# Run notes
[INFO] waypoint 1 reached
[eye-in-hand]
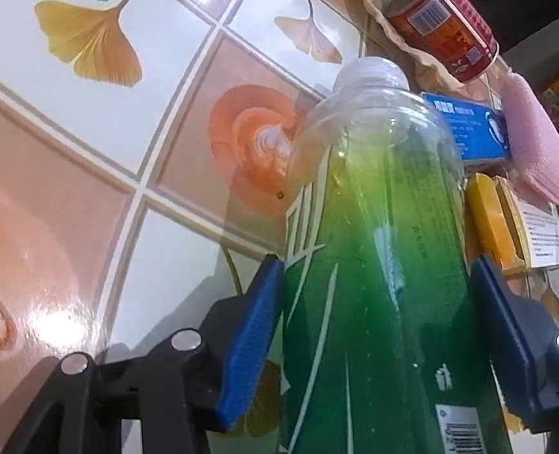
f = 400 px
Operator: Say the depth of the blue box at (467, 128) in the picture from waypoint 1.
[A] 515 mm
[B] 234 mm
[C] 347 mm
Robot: [B] 234 mm
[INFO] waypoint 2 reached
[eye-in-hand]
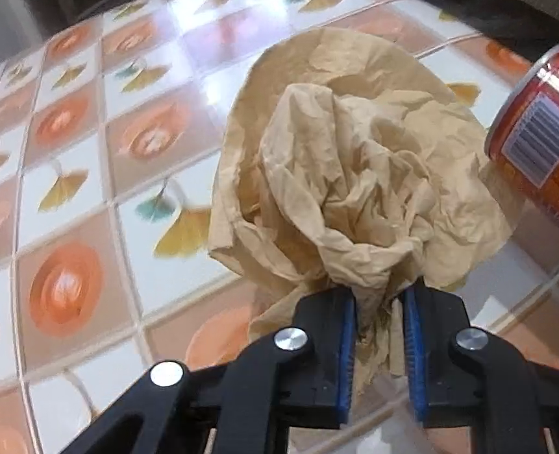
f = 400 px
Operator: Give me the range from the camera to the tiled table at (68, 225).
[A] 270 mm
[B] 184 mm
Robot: [A] 270 mm
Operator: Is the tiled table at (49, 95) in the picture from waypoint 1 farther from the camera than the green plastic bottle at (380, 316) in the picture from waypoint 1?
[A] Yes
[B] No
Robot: [A] Yes
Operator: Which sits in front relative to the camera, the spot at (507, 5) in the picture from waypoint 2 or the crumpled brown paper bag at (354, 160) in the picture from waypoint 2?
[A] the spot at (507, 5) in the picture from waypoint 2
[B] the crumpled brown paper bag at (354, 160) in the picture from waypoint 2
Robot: [B] the crumpled brown paper bag at (354, 160) in the picture from waypoint 2
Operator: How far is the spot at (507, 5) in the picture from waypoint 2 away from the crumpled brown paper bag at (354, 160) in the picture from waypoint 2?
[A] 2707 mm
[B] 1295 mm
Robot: [B] 1295 mm
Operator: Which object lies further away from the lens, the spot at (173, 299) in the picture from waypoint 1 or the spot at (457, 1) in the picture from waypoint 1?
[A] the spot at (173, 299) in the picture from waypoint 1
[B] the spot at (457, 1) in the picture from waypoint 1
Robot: [B] the spot at (457, 1) in the picture from waypoint 1
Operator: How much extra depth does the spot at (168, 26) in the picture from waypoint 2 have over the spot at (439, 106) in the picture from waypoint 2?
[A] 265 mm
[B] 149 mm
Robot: [A] 265 mm
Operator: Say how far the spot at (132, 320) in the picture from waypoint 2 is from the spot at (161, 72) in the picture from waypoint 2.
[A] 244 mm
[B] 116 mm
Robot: [A] 244 mm
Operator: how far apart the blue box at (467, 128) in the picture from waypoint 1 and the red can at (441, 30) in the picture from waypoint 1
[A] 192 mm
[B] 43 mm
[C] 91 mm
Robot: [C] 91 mm
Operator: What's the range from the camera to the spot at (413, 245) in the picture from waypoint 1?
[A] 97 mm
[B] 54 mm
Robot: [A] 97 mm
